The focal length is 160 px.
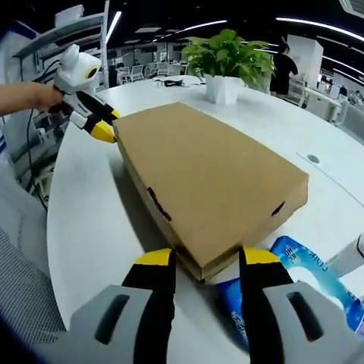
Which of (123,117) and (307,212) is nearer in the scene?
(307,212)

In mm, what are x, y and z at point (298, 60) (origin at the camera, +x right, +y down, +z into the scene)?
(3440, -3897, 2876)

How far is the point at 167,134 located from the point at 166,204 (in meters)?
0.118

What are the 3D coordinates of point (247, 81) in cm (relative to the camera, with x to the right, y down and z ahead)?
(23.4, -38.5, 48.2)

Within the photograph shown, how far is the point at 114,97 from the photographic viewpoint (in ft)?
2.853

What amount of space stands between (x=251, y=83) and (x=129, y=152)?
1.840 ft

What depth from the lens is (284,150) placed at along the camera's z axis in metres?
0.339

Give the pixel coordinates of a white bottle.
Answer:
(362, 246)

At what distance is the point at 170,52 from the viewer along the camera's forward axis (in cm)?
492.2

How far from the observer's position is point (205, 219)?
11.2 cm

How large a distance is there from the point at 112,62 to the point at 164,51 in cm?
210.2

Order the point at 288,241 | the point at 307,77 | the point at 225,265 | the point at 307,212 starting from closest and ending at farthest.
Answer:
the point at 225,265
the point at 288,241
the point at 307,212
the point at 307,77

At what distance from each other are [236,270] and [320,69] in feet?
21.249

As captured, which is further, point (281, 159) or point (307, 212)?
point (307, 212)

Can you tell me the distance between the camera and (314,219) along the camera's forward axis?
0.191 metres

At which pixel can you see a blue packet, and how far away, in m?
[305, 277], 0.106 m

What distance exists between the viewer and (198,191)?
132mm

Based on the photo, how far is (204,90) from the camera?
81.6 cm

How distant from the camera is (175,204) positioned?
125 millimetres
